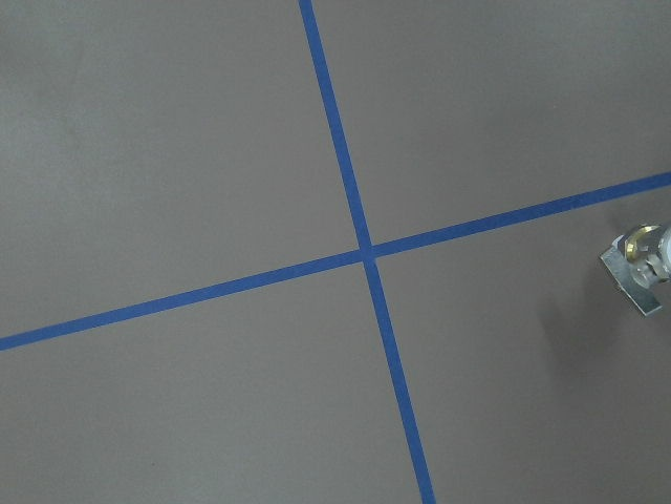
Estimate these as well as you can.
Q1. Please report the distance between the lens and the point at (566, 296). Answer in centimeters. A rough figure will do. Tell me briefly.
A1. The depth of the point at (566, 296) is 37 cm.

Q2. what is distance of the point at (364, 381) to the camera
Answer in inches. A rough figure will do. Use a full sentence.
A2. The point at (364, 381) appears at a camera distance of 15 in.

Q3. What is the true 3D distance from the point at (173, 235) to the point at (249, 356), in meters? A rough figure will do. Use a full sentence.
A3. A straight line from the point at (173, 235) to the point at (249, 356) would be 0.12 m long.

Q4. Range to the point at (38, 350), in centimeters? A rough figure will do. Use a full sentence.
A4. Measured from the camera, the point at (38, 350) is 40 cm away.

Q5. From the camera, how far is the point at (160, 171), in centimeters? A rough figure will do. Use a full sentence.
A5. The point at (160, 171) has a depth from the camera of 40 cm.

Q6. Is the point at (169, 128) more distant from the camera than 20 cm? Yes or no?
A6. yes

